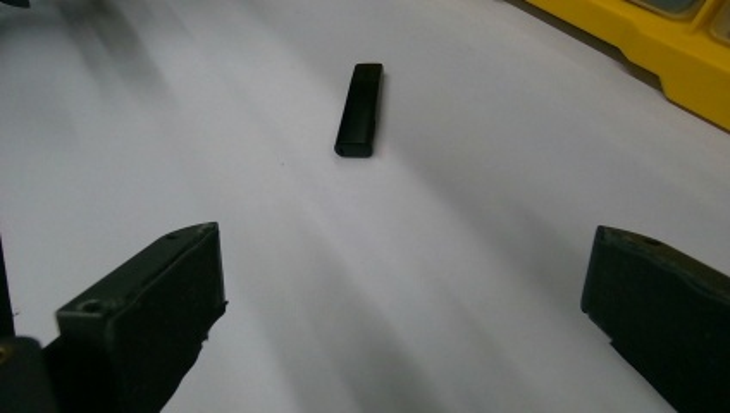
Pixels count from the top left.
Q: To find the yellow drawer organizer near (670, 33) in a copy of this photo flipped top-to-bottom, should you look on the left or right?
A: right B: left
A: A
Q: Assuming grippers parked at each side edge of the image and the closer one picks things up, will the right gripper pick up the yellow drawer organizer near (670, 33)?
A: no B: yes
A: B
